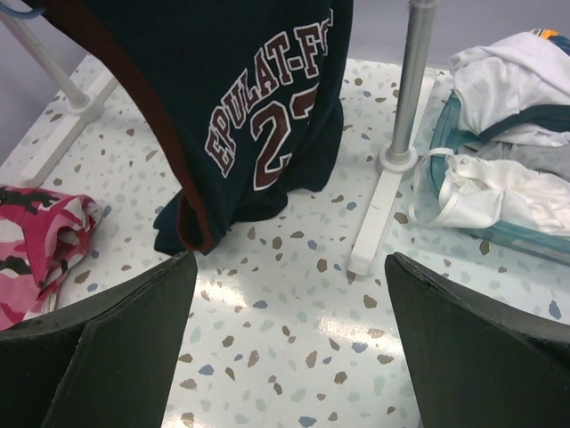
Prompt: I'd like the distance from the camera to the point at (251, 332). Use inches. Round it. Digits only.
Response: 18

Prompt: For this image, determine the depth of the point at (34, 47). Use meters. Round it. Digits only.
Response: 0.53

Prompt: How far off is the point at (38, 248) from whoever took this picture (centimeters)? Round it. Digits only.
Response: 49

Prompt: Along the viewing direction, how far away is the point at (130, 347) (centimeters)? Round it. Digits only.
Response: 9

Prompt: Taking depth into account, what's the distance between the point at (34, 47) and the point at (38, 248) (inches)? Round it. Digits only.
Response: 12

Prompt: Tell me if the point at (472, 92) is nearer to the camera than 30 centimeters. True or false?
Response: false

